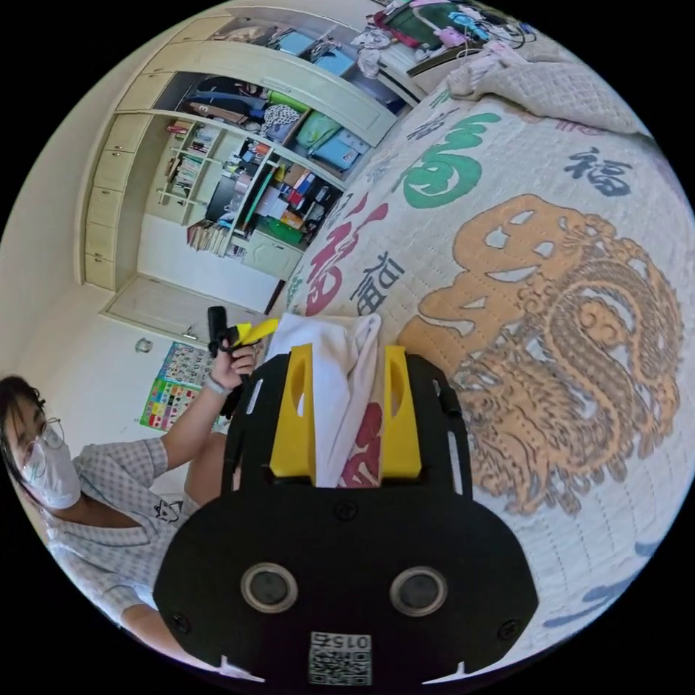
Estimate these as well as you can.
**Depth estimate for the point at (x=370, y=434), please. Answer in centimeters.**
16.5 cm.

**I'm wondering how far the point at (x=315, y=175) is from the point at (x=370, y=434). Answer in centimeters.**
Straight line: 216.5 cm.

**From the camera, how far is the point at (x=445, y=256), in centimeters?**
Approximately 15.5 cm.

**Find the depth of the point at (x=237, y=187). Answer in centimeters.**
Roughly 145.5 cm from the viewpoint.

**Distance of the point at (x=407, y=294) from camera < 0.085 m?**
No.

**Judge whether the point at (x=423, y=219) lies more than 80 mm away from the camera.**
Yes.

